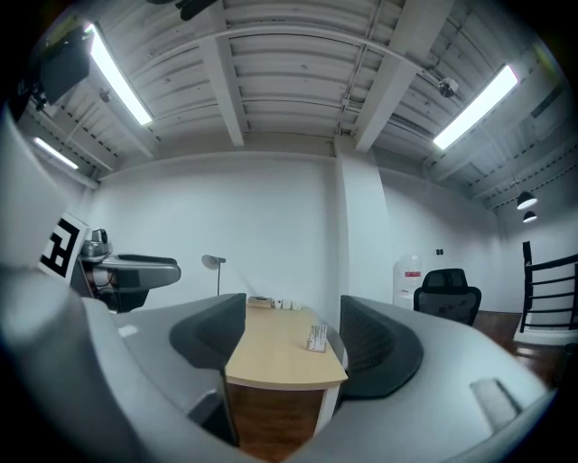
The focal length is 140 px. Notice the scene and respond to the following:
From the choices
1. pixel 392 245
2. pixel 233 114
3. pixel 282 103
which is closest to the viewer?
pixel 233 114

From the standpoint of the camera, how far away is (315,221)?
1534mm

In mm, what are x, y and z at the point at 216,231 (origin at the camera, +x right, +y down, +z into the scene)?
(-854, 15, 1474)

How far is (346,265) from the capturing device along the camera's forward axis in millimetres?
1246

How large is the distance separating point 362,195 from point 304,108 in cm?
125.7

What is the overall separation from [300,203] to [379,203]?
0.909 m

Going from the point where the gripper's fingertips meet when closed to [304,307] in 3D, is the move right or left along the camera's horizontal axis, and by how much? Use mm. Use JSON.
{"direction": "right", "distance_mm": 155}

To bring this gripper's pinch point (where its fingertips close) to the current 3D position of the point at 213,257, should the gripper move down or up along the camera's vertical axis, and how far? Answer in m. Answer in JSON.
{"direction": "down", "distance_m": 0.155}

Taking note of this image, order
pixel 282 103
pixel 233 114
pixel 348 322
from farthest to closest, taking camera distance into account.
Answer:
1. pixel 282 103
2. pixel 233 114
3. pixel 348 322

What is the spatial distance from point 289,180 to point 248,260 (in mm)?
1068

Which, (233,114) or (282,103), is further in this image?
(282,103)

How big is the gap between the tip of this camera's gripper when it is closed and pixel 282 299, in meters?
1.324

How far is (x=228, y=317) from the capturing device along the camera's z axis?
7.0 centimetres

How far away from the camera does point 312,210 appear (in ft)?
5.131

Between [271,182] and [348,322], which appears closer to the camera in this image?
[348,322]

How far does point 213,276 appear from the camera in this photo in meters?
1.353

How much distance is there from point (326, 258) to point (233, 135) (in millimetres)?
1856

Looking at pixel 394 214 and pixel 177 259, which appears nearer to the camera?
pixel 177 259

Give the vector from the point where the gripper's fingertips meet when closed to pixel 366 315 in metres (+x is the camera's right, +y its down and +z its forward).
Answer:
(0.047, -0.008, -0.046)

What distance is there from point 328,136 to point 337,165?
52.3 centimetres

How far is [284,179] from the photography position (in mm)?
1653

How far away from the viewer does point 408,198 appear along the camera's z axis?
65.66 inches

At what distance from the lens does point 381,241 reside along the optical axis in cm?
125.1

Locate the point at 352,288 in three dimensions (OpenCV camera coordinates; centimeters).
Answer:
(57.0, 54.1, 113.4)

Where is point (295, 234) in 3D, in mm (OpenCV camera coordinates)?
(60, 54, 1490)

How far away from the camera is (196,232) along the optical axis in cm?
146.1

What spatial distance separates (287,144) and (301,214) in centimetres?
101.0
